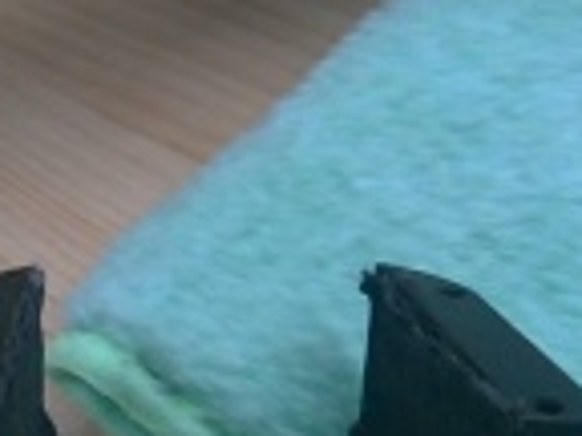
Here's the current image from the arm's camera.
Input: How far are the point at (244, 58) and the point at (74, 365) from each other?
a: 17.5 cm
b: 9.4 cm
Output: b
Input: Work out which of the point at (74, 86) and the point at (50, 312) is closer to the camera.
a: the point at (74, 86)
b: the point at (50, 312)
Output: b
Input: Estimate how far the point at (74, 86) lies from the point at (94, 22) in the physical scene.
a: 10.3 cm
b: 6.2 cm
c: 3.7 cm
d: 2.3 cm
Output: d
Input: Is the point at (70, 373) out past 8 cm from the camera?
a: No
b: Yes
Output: b
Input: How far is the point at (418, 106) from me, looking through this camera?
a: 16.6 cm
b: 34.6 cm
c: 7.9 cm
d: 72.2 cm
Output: a
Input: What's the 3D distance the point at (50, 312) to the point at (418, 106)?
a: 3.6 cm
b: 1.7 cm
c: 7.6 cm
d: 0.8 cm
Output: c
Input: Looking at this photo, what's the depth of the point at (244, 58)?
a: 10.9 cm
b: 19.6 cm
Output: b
